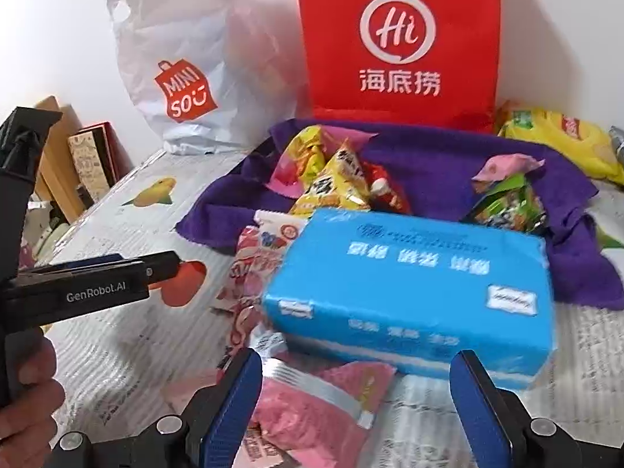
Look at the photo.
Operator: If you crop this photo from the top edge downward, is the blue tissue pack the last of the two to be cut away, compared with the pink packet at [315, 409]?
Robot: no
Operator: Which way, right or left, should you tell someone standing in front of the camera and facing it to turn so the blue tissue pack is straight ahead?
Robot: left
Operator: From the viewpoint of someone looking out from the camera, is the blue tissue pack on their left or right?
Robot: right
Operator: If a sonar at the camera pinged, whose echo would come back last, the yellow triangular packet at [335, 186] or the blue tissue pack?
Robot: the yellow triangular packet
